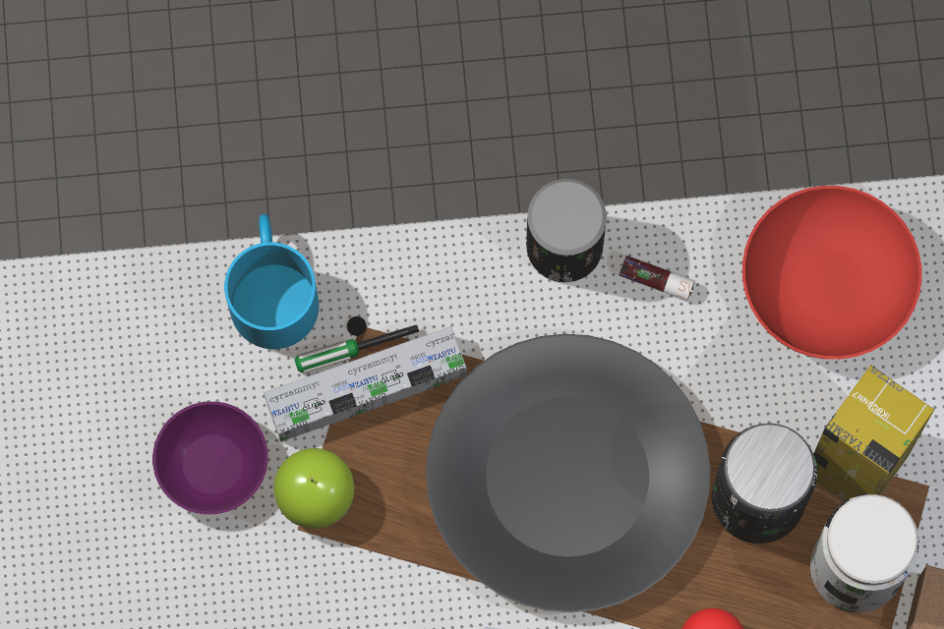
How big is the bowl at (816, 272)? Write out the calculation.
Actual span ≈ 16.9 cm
Opposite edges: (742, 272), (920, 272)
Span in pixels = 920 - 742 = 178 px
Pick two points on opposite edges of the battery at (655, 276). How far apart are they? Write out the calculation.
Actual span ≈ 7.0 cm
Opposite edges: (623, 265), (691, 290)
Span in pixels = √((691 - 623)² + (290 - 265)²) = 72 px
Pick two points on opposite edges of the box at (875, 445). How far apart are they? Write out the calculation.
Actual span ≈ 7.7 cm
Opposite edges: (833, 416), (902, 464)
Span in pixels = √((902 - 833)² + (464 - 416)²) = 84 px
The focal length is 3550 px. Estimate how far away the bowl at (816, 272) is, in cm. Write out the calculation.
Depth = focal length × actual span / span in pixels = 3550 × 16.9 / 178 = 337.1 cm
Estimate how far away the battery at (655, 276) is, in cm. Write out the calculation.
Depth = focal length × actual span / span in pixels = 3550 × 7.0 / 72 = 345.1 cm
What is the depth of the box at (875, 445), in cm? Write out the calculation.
Depth = focal length × actual span / span in pixels = 3550 × 7.7 / 84 = 325.4 cm
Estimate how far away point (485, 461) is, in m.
3.369
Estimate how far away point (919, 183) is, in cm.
344.0
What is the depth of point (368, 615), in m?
3.339
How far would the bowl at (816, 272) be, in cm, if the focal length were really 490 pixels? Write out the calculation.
Depth = focal length × actual span / span in pixels = 490 × 16.9 / 178 = 46.5 cm
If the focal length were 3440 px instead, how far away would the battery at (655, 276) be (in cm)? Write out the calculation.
Depth = focal length × actual span / span in pixels = 3440 × 7.0 / 72 = 334.4 cm
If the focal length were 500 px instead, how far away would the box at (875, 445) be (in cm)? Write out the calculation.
Depth = focal length × actual span / span in pixels = 500 × 7.7 / 84 = 45.8 cm
